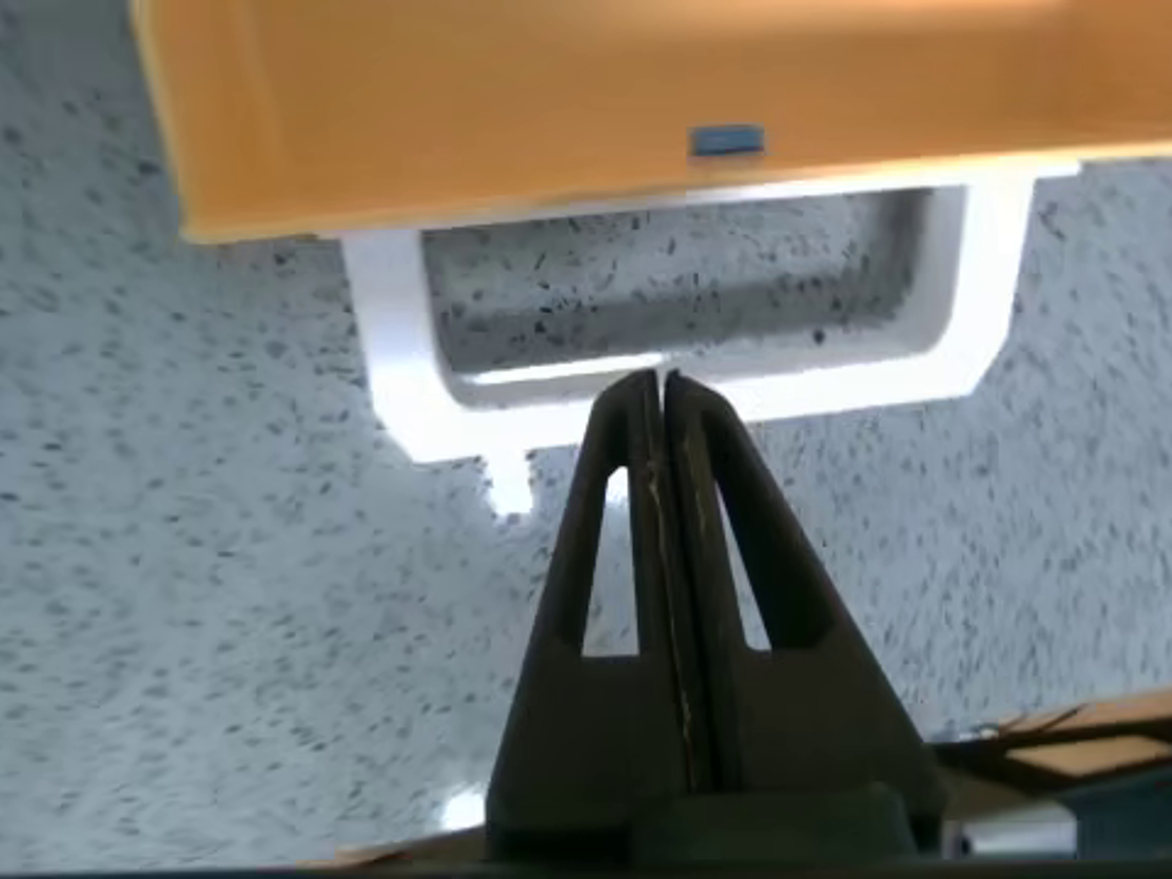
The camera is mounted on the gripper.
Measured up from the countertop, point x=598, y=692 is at 13.9 cm.
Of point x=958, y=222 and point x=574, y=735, point x=958, y=222 is lower.
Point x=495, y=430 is 3.6 cm above the countertop.
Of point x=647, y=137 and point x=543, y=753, point x=543, y=753 is higher.
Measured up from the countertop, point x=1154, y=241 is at 0.0 cm.
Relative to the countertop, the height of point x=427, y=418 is 3.6 cm.
